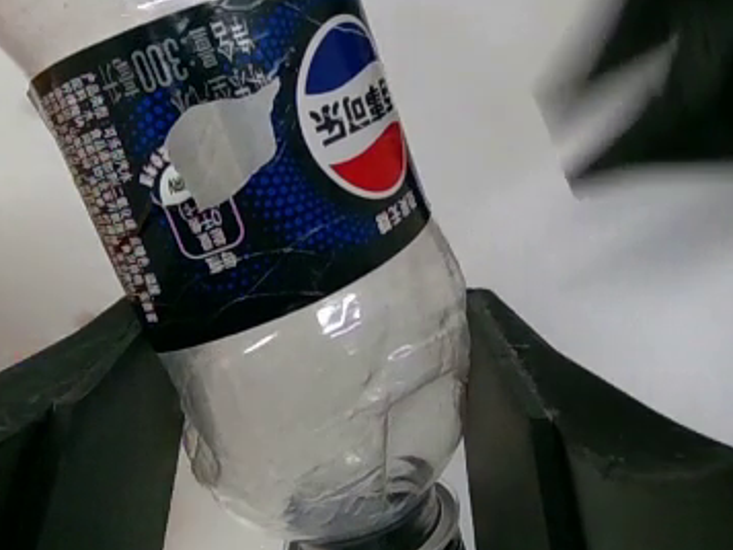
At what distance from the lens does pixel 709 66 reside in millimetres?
299

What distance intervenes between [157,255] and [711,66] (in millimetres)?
256

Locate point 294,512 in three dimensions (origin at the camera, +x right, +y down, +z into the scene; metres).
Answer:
(-0.011, 0.035, 0.122)

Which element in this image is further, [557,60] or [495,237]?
[557,60]

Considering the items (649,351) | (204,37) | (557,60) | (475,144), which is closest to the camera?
(204,37)

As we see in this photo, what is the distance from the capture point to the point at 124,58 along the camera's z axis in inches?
4.06

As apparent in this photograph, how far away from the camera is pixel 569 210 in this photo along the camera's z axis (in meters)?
0.555

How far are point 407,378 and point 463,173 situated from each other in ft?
1.482

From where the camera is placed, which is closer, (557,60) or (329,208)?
(329,208)

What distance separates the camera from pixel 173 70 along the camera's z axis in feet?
0.338

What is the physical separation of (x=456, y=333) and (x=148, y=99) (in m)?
0.059

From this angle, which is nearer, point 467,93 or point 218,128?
point 218,128

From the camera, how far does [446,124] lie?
1.896 feet

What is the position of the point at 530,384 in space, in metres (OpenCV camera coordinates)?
(0.019, 0.013, 0.096)

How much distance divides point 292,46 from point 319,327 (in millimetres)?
39

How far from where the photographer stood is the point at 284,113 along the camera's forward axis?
4.21 inches

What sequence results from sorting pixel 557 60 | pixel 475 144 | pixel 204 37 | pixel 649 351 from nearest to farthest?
1. pixel 204 37
2. pixel 649 351
3. pixel 475 144
4. pixel 557 60

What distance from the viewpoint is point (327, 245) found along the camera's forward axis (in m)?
0.111

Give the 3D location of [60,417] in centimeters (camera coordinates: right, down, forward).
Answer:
(-3.2, 1.5, 8.5)

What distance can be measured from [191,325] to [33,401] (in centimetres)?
2.9

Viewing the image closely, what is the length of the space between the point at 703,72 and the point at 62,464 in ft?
0.943

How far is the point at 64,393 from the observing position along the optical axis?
91 millimetres

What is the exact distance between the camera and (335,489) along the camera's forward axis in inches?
4.72
